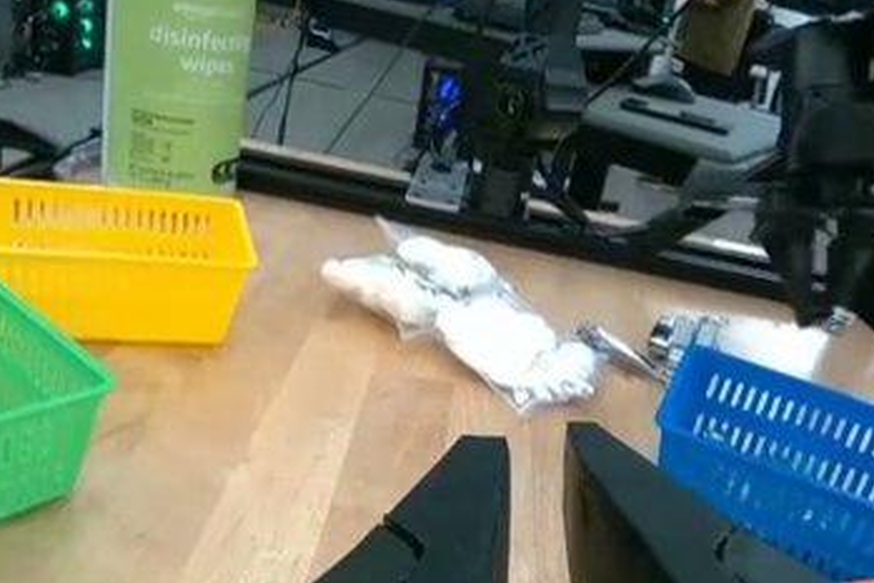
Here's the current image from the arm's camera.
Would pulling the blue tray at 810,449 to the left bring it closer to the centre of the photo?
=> yes
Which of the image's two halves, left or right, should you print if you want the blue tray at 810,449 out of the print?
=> left
